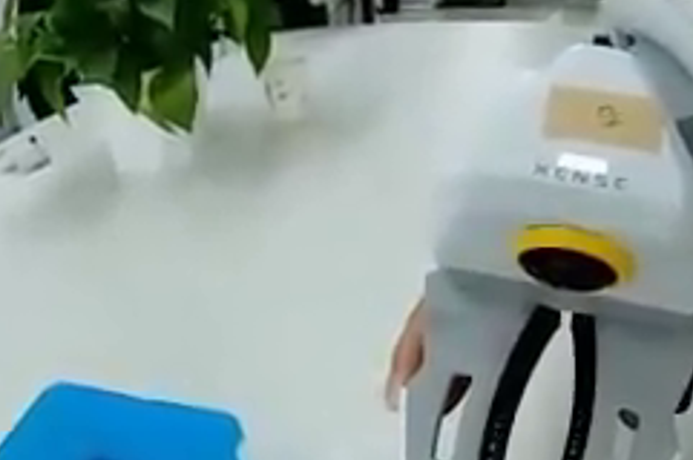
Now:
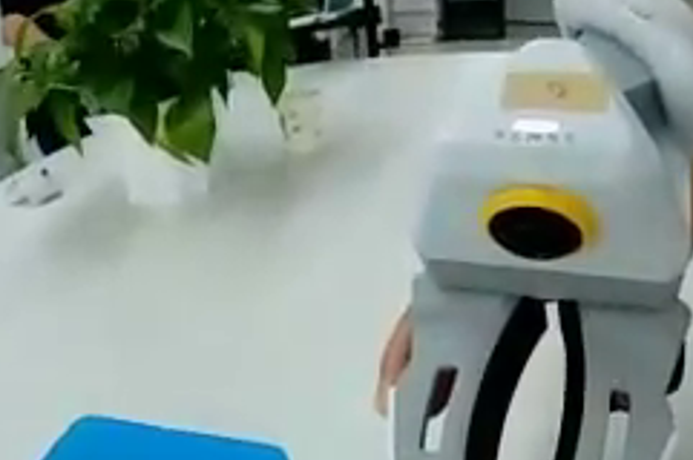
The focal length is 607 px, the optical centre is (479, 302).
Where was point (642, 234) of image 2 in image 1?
moved
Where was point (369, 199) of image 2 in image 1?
[349, 168]
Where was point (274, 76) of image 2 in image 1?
[258, 45]
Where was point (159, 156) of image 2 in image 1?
[143, 124]
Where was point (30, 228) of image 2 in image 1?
[17, 196]
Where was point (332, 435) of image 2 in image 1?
[297, 404]
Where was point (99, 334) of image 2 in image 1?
[79, 302]
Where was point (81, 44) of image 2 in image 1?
[68, 15]
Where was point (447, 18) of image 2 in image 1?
out of view
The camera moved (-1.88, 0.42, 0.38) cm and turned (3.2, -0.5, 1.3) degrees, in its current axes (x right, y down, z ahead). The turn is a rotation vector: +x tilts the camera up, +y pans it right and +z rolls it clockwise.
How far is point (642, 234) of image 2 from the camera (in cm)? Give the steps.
Match in image 1: it moved, so can't triangulate
Estimated depth ≈ 14.4 cm
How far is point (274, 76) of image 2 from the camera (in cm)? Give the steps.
Match in image 1: (258, 45)
Lens distortion: too large to triangulate
Estimated depth ≈ 63.0 cm
